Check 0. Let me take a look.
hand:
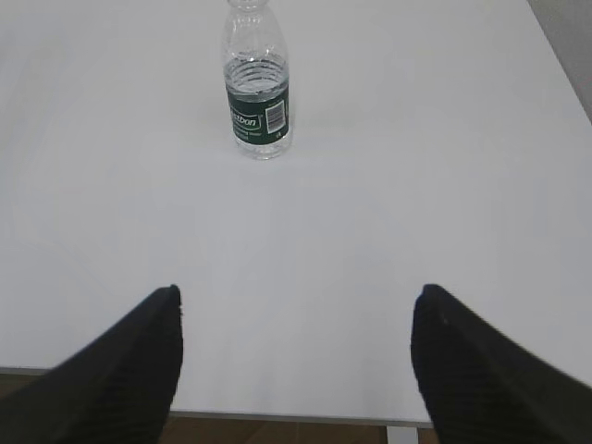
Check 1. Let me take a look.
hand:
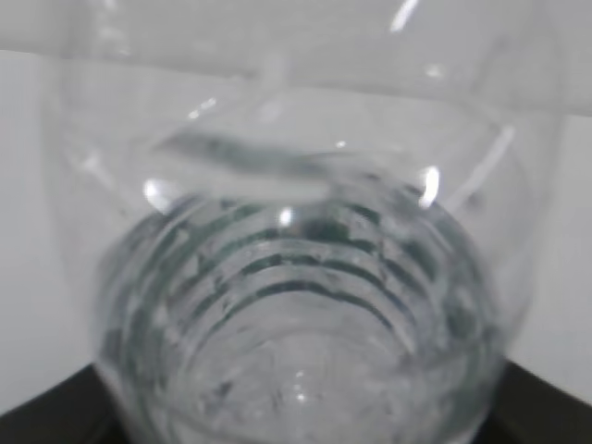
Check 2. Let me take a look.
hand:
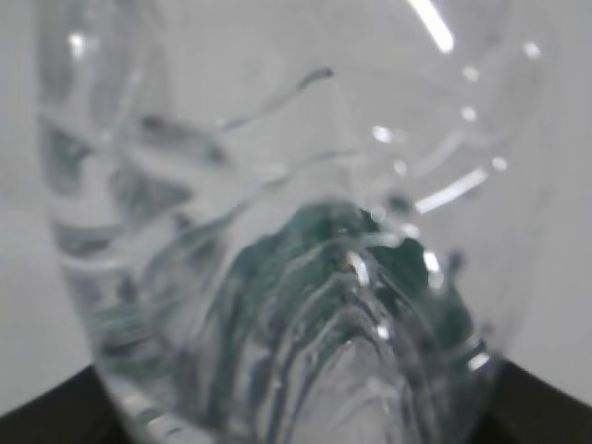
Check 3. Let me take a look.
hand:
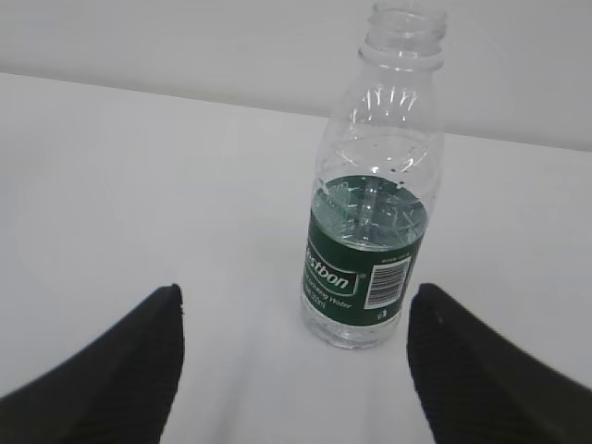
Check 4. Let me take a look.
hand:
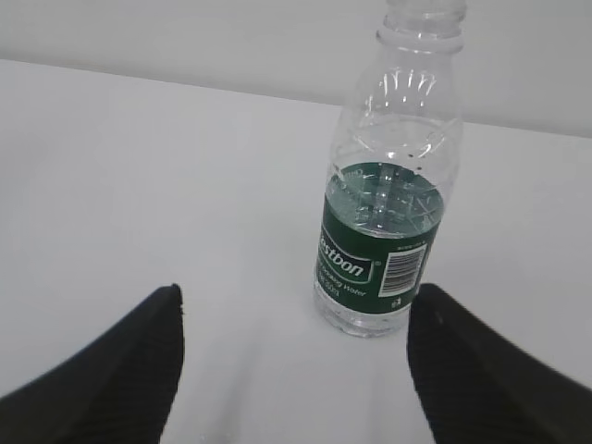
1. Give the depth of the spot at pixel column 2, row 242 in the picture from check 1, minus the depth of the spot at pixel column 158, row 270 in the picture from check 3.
-4.9 cm
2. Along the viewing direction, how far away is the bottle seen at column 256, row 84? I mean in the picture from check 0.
39.2 cm
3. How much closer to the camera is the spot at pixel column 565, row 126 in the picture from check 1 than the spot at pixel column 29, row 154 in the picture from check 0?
8.0 cm
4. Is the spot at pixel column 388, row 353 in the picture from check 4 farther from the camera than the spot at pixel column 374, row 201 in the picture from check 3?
yes
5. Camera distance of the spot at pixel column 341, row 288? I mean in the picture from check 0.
37.4 cm
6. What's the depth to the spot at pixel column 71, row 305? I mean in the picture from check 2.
26.1 cm
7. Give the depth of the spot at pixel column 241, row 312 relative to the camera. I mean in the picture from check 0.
36.2 cm
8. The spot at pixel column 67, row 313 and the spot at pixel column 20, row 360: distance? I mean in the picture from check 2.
3.4 cm
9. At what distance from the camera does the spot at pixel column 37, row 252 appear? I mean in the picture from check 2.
24.1 cm
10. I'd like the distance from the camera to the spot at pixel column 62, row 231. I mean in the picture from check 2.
24.4 cm
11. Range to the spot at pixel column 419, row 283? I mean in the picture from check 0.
37.5 cm
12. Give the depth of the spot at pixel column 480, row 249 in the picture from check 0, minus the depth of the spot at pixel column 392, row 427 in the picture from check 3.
17.4 cm
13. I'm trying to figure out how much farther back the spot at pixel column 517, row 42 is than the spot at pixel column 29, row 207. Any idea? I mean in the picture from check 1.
11.2 cm
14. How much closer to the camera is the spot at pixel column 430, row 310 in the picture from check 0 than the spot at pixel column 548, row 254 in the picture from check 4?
21.3 cm
